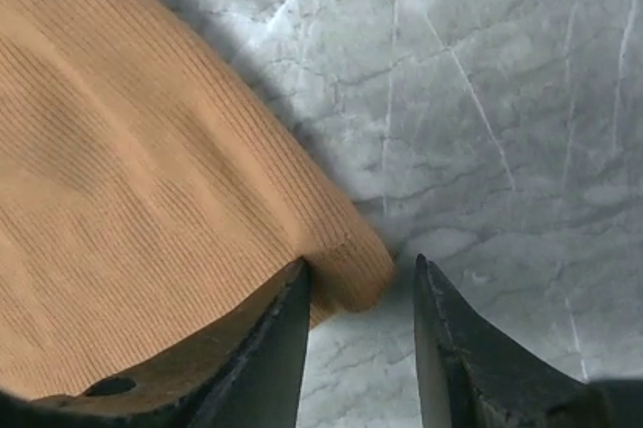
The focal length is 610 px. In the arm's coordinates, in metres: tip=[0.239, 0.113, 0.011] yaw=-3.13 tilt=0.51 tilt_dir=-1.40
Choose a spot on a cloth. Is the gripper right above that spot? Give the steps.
Cloth: at (86, 189)
Spot straight below the gripper: (359, 277)
Error right in the picture ~ -0.066 m
Error up in the picture ~ 0.021 m
Picture right, in the arm's axes = (cos(yaw), sin(yaw)) = (cos(-3.13), sin(-3.13)) = (-1.000, -0.012)
Picture up, in the arm's axes = (-sin(yaw), cos(yaw)) = (0.012, -1.000)
Move = error right * picture right + error up * picture up = -0.066 * (-1.000, -0.012) + 0.021 * (0.012, -1.000) = (0.066, -0.020) m
Goal = tip + move = (0.239, 0.113) + (0.066, -0.020) = (0.305, 0.093) m
Length of the move = sqrt(0.066**2 + (-0.020)**2) = 0.069 m
Lined up (within 0.02 m)? 0.069 >= 0.02, so no
